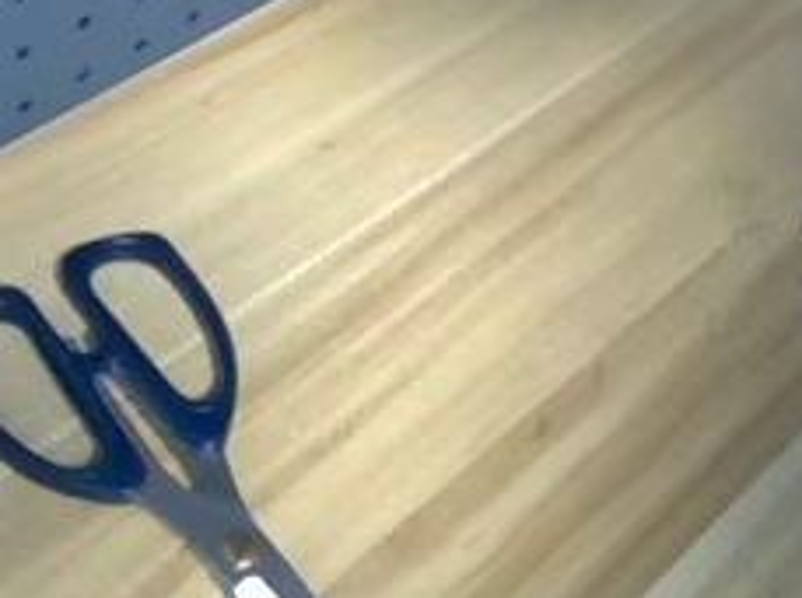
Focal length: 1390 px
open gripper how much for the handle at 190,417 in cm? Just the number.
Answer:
3.7
